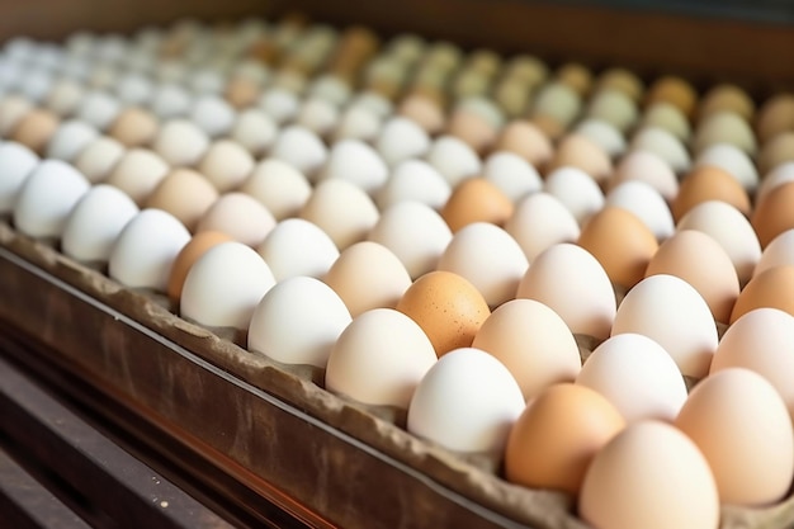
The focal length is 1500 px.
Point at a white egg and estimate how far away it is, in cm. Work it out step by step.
Location: (298, 322)
Endpoints: (247, 343), (344, 303)
Size in pixels = √((344 − 247)² + (343 − 303)²) = 105 px
Physical size ≈ 4.5 cm
Depth = focal length × physical size ÷ size in pixels = 1500 × 4.5 ÷ 105 = 64.3 cm
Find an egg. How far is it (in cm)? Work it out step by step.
Location: (559, 438)
Endpoints: (513, 482), (603, 397)
Size in pixels = √((603 − 513)² + (482 − 397)²) = 124 px
Physical size ≈ 4.6 cm
Depth = focal length × physical size ÷ size in pixels = 1500 × 4.6 ÷ 124 = 55.6 cm
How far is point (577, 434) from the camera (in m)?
0.554
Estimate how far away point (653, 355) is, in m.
0.596
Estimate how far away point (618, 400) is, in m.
0.586
